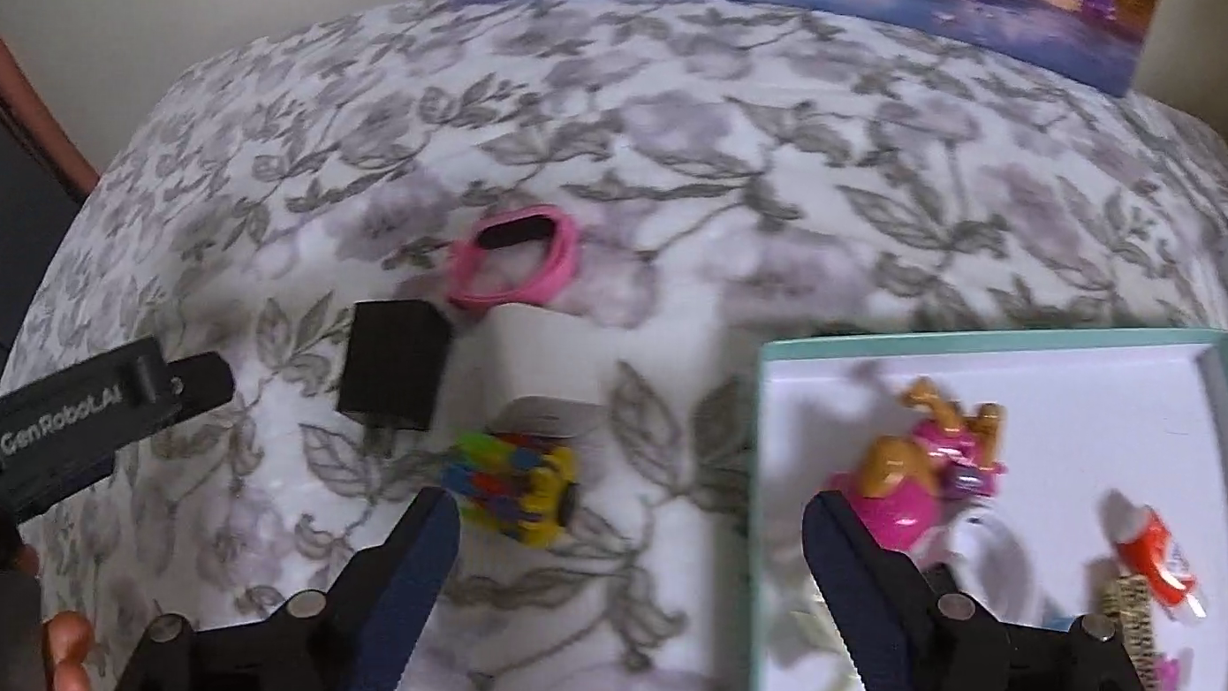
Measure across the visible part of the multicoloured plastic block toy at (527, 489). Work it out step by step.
Real span: about 4.7 cm
Opposite edges: (445, 467), (575, 503)
Span in the image = sqrt((575 - 445)^2 + (503 - 467)^2) = 135 px
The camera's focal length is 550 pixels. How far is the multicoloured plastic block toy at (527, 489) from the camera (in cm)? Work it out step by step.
Distance = focal length * real span / span in the image = 550 * 4.7 / 135 = 19.1 cm
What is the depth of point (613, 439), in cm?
21.1
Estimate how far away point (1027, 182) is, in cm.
24.2
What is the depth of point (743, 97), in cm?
28.9
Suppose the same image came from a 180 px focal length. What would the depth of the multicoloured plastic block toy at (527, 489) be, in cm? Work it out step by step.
Distance = focal length * real span / span in the image = 180 * 4.7 / 135 = 6.3 cm
